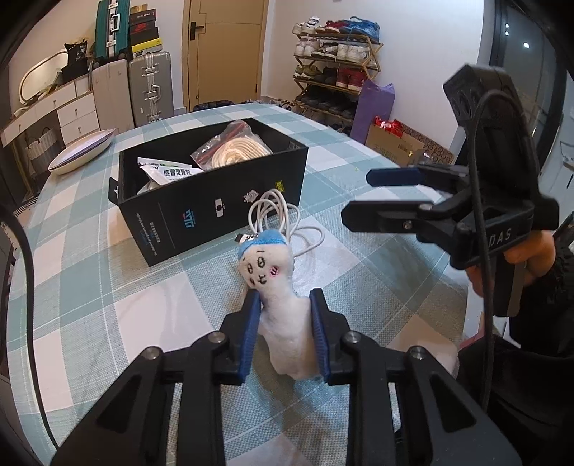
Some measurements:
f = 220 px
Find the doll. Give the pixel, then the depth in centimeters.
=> <283, 315>, 11 centimetres
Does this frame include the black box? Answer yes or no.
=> Yes.
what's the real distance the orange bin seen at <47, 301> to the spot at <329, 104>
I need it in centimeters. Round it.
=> Orange bin not found.
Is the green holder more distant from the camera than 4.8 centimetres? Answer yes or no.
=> Not found.
